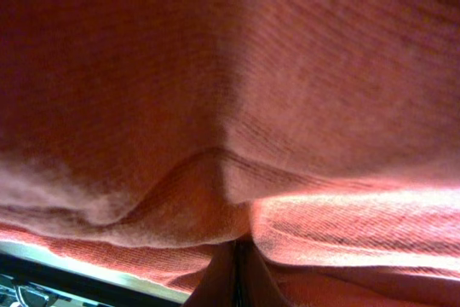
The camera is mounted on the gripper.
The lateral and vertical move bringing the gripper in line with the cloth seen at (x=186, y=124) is 0.5 inches left and 2.0 inches up.
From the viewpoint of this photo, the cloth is 2.6 inches away.
